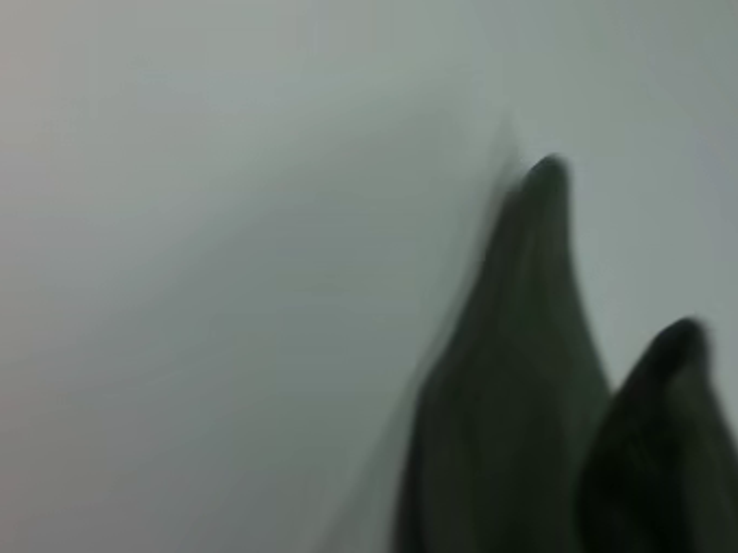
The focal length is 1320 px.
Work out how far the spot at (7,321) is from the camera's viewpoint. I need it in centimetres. It's 16.9 cm away.
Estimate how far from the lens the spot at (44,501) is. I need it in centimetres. Its depth is about 17.0 cm.
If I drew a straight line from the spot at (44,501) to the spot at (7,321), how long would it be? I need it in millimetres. roughly 24 mm
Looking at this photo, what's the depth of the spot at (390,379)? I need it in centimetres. 25.1 cm or so.
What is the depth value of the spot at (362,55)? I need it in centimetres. That's 25.8 cm.
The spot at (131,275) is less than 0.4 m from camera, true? Yep.
